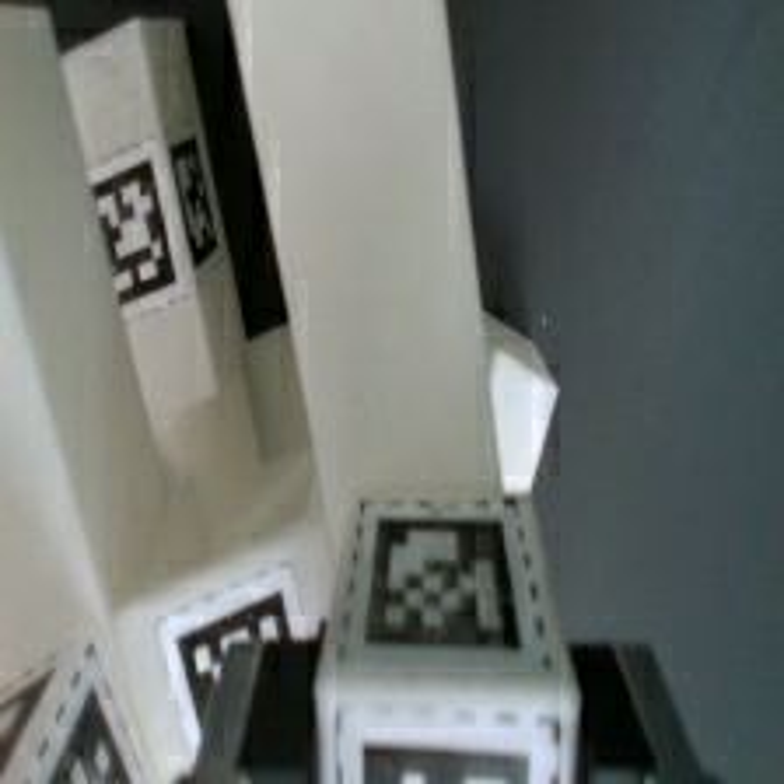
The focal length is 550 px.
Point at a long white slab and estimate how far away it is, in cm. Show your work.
Pixel: (351, 103)
Opposite edges: (280, 270), (469, 233)
Apparent size = √((469 - 280)² + (270 - 233)²) = 193 px
Actual size ≈ 3.0 cm
Distance = focal length × actual size / apparent size = 550 × 3.0 / 193 = 8.5 cm
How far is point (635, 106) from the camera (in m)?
0.186
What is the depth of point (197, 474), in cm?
16.8
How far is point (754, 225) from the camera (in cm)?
19.4
